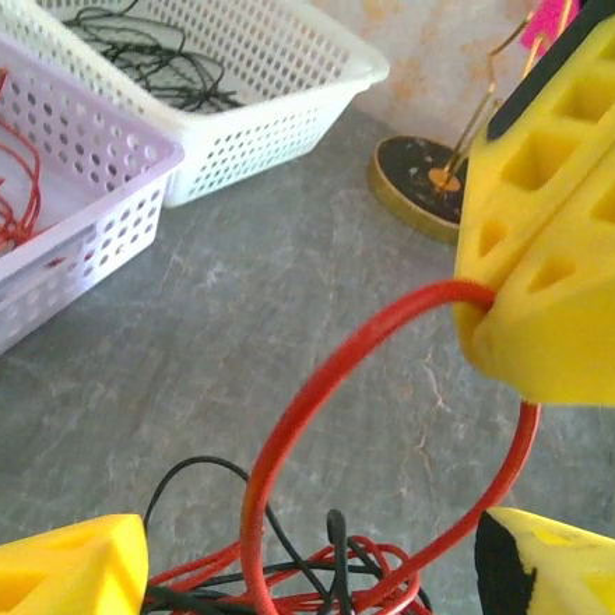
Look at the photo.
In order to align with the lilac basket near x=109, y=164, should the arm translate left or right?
Left
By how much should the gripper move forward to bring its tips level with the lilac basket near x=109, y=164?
32.7 centimeters
